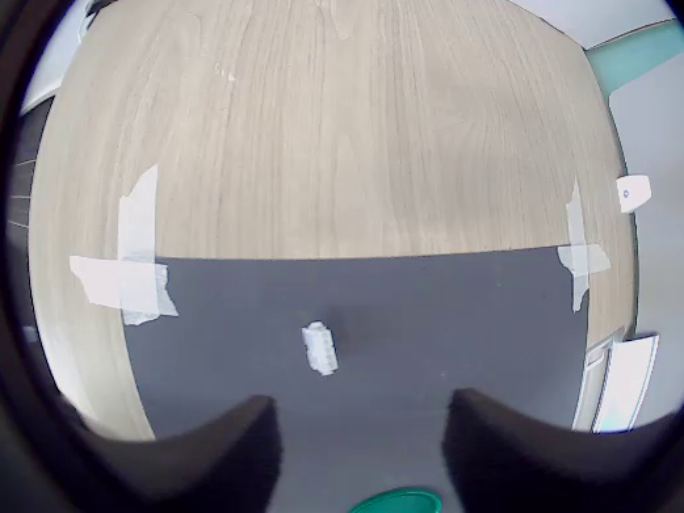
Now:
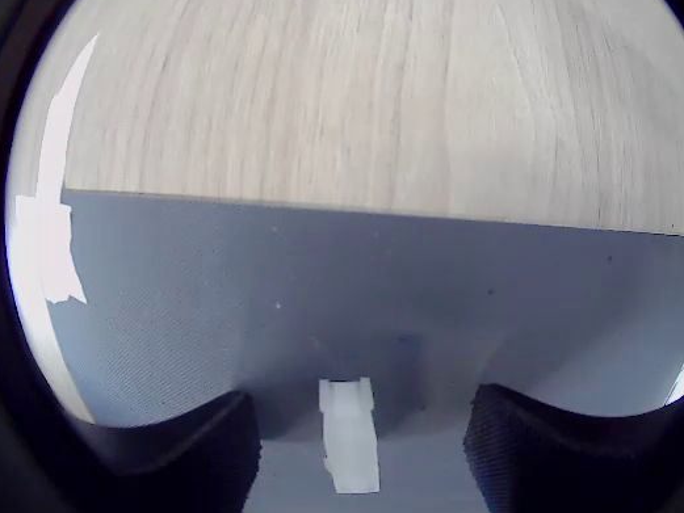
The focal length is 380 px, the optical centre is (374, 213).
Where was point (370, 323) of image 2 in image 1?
[317, 301]
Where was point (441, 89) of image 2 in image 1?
[332, 211]
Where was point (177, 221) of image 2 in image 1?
[238, 269]
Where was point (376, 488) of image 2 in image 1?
[336, 368]
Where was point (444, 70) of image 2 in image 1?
[332, 203]
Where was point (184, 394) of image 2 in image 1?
[239, 353]
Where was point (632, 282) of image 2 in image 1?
[450, 280]
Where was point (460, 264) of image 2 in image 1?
[347, 276]
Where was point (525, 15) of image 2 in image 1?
[369, 163]
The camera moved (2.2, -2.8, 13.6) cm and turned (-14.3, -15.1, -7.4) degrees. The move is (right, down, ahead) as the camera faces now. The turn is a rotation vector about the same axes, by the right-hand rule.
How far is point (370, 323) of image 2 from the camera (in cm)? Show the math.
Match in image 1: (317, 301)
Lens distortion: small
Corrected for the turn = (317, 301) rotated by (14.3, 15.1, 7.4) degrees = (414, 203)
Shift in y = 203 − 323 = -120 px
Pixels from centre = 203 − 213 = -10 px
Depth = (focal length × move down − pixels from centre × move ahead) / shift = (380 × (-2.8) − (-10) × 13.6) / (-120) = (-1064 − (-136)) / (-120) = -928 / (-120) = 7.7 cm
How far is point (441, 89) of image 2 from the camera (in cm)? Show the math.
Match in image 1: (332, 211)
Lens distortion: too large to triangulate
Depth ≈ 7.9 cm
